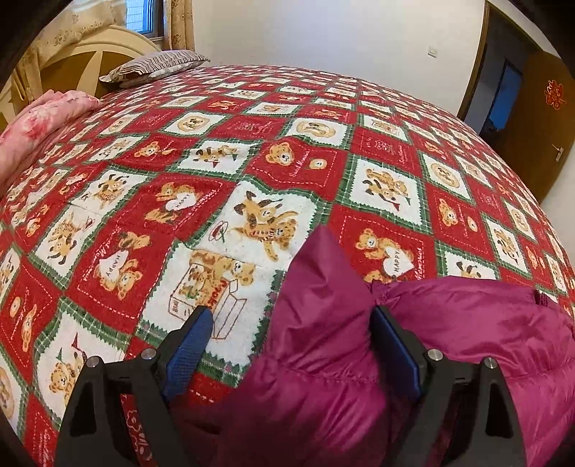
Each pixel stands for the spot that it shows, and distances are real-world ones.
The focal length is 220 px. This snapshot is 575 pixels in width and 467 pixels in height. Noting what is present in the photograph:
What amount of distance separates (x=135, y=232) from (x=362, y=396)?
0.608 ft

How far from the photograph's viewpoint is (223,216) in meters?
0.156

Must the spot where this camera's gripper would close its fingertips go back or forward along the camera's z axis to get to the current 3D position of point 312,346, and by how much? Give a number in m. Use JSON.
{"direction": "back", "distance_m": 0.035}

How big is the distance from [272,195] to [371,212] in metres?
0.083

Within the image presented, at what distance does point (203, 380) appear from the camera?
0.088 m

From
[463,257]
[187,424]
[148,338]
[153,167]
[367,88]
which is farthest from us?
[367,88]

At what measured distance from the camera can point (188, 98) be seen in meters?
0.365

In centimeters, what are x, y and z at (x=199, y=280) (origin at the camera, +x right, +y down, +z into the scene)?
(-5.3, 2.0, 12.2)

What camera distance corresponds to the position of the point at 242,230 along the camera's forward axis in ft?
0.484

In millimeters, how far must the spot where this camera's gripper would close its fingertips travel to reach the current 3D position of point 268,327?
30

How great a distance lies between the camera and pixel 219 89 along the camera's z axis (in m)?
0.430

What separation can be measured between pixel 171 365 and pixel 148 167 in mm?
229

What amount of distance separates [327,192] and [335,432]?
171mm

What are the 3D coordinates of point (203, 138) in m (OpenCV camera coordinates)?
(-0.113, -0.144, 0.250)

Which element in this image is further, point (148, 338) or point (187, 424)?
point (148, 338)

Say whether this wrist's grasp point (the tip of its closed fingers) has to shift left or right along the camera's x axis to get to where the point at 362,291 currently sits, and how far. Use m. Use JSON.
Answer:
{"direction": "right", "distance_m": 0.040}

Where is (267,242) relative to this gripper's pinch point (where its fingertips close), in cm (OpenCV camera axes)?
(-1.4, -3.8, 1.2)

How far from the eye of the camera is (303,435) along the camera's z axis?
69 mm

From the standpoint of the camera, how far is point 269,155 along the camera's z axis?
21.4 cm

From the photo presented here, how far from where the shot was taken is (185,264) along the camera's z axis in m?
0.129

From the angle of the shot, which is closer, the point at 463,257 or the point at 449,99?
the point at 463,257

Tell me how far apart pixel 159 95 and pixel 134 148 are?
39.1 cm

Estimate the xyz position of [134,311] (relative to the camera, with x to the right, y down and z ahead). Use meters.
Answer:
(-0.094, 0.039, 0.105)

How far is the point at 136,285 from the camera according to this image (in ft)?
0.381

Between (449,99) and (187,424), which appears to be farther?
(449,99)

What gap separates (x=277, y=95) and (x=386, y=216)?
15.35 inches

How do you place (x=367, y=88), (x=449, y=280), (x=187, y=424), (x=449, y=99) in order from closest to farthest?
(x=187, y=424) < (x=449, y=280) < (x=367, y=88) < (x=449, y=99)
